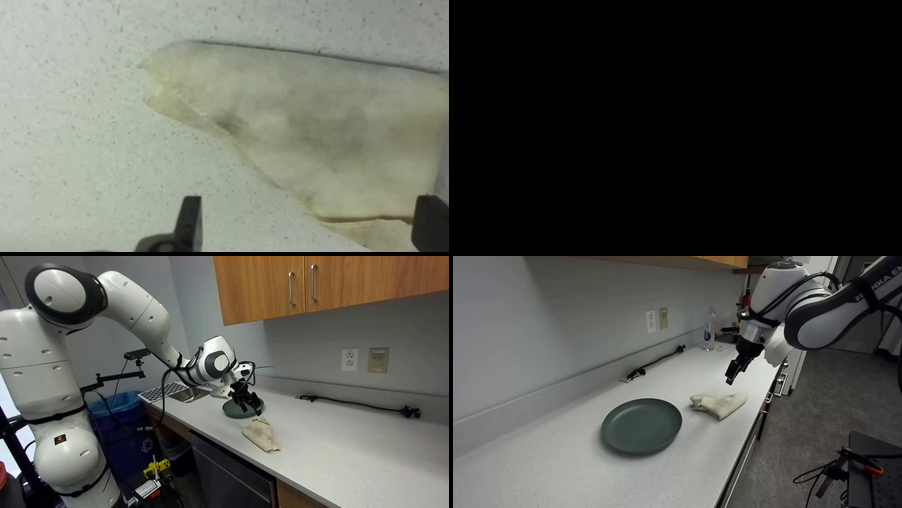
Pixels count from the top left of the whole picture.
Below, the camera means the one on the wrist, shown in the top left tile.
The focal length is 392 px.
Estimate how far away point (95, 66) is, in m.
0.298
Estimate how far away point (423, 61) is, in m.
0.249
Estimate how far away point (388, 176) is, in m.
0.304
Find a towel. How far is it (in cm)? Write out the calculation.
Location: (324, 126)
Edge pixels: (152, 89), (438, 172)
Size in the image = sqrt((438 - 152)^2 + (172 - 89)^2) = 298 px
True size ≈ 22.1 cm
Depth = focal length * true size / size in the image = 392 * 22.1 / 298 = 29.1 cm
